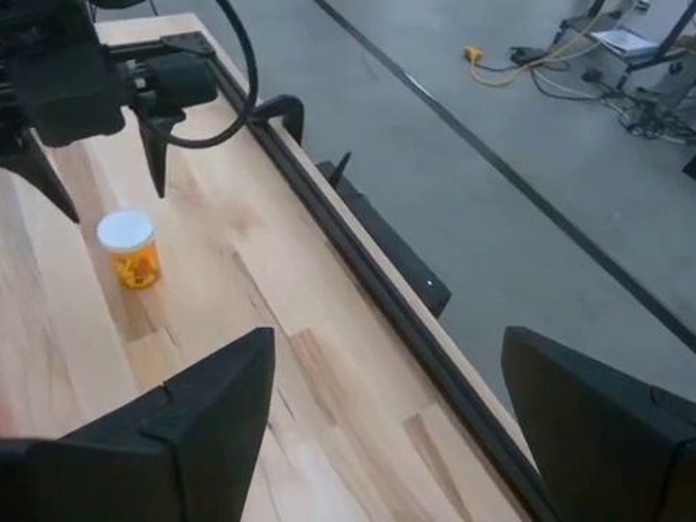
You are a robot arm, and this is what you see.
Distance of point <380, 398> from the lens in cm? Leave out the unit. 41
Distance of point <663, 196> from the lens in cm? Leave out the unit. 220
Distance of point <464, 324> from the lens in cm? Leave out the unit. 156
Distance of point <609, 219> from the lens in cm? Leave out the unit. 203
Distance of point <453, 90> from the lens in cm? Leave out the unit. 248
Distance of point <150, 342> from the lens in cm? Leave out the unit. 41
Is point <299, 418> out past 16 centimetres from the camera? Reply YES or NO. YES
